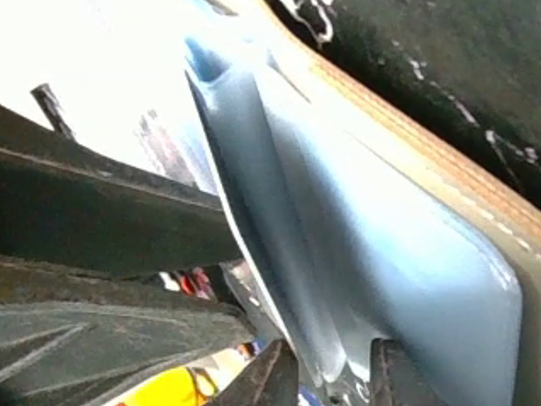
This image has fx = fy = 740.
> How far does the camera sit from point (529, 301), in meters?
0.089 meters
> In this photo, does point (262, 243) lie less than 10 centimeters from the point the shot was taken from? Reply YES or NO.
NO
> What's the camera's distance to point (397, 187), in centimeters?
10.4 centimeters
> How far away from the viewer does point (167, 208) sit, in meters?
0.184 meters
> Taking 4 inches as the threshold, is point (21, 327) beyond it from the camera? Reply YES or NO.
YES
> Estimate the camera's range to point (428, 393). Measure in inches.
4.1 inches
